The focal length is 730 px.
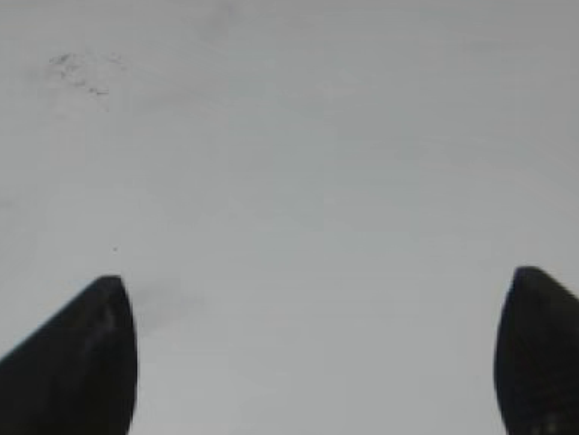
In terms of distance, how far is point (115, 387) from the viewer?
0.11m

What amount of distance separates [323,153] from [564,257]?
5.75 inches

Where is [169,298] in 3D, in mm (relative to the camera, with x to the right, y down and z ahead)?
(-61, 41, 380)

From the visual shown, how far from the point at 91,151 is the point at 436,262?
212 mm

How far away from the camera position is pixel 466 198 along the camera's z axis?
40.3 cm

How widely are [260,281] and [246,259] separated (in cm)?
1.6

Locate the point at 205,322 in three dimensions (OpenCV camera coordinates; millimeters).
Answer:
(-42, 52, 371)

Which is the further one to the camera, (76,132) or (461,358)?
(76,132)

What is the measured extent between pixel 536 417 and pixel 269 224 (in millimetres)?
300

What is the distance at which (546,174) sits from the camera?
409 mm

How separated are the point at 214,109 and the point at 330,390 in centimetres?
19.3

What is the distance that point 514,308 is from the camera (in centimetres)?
11.3

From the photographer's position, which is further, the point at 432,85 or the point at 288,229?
the point at 432,85

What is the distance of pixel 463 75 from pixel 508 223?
0.11 m

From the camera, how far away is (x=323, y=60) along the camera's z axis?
0.47m

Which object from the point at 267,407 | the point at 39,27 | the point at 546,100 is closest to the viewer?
the point at 267,407

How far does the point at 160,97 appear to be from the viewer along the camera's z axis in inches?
18.19

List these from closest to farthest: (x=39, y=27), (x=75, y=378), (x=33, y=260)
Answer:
(x=75, y=378)
(x=33, y=260)
(x=39, y=27)

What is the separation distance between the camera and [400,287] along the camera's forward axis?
0.37 m

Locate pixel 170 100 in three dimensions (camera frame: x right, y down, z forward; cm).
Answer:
(-7.4, -7.3, 46.0)

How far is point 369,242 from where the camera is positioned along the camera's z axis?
39.1 cm

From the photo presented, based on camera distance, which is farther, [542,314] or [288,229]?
[288,229]

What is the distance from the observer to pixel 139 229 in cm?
40.6
